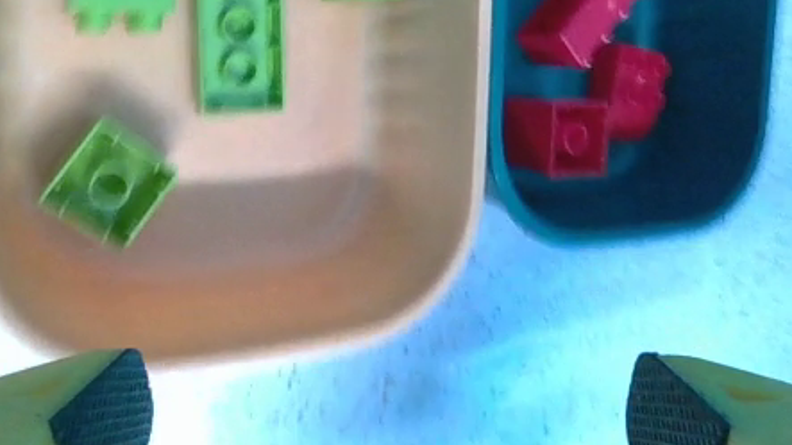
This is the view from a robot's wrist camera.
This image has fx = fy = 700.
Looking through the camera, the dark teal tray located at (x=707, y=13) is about 0.34 m away.
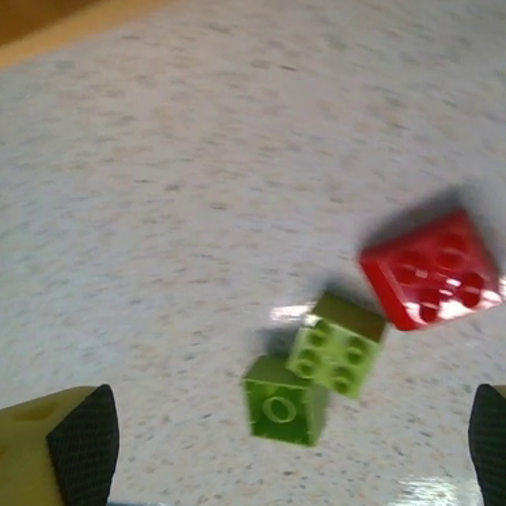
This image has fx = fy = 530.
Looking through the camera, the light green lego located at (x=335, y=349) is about 0.21 m away.
